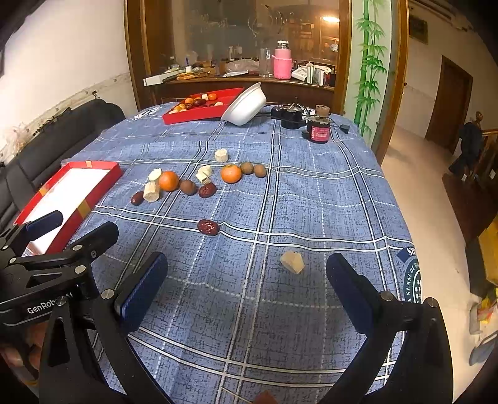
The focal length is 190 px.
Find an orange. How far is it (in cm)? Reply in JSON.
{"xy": [168, 180], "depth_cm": 28.5}
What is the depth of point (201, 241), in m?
0.227
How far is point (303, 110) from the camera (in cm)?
45.7
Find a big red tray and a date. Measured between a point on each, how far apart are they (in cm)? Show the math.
Big red tray: pixel (227, 96), depth ≈ 65.6 cm
Date: pixel (208, 227), depth ≈ 22.8 cm
Offset in the image plane ≈ 44.4 cm
Depth offset = 65.6 − 22.8 = 42.8 cm
Straight-line distance = √(offset in the image plane² + depth offset²) = √(44.4² + 42.8²) = 61.7 cm
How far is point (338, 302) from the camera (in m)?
0.162
